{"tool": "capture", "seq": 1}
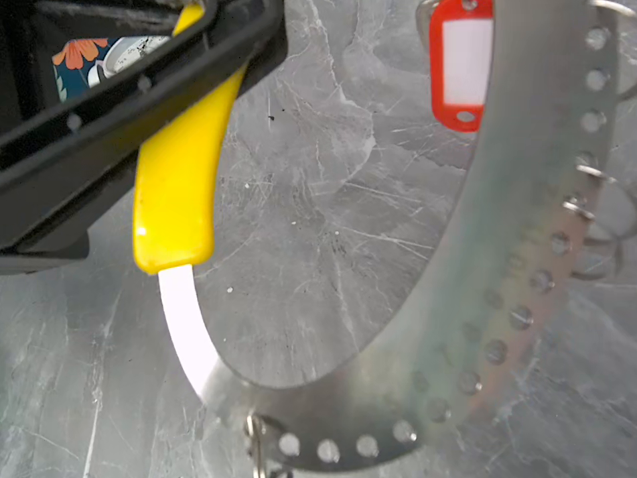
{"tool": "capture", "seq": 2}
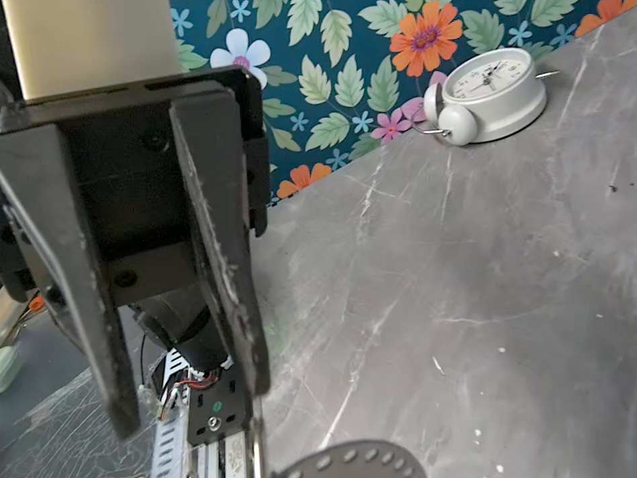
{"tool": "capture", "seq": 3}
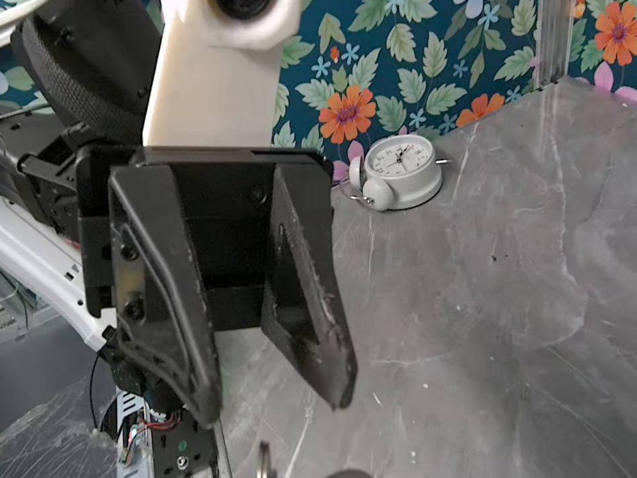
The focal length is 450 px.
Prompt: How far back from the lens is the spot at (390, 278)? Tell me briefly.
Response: Its depth is about 605 mm.

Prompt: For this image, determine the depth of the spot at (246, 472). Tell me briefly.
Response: I'd say 460 mm.

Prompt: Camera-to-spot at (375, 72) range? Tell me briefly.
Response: About 784 mm from the camera.

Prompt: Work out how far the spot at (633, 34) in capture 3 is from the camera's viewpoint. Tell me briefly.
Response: The spot at (633, 34) in capture 3 sits about 737 mm away.

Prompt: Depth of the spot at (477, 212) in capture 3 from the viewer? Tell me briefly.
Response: Estimated at 658 mm.

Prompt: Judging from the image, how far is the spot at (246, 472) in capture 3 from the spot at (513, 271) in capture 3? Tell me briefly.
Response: They're about 375 mm apart.

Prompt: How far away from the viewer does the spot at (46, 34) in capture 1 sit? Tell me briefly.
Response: About 105 mm.

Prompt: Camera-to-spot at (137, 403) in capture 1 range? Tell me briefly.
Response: Depth: 314 mm.

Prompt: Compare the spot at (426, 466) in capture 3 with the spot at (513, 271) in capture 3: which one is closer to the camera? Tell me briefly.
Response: That would be the spot at (426, 466) in capture 3.

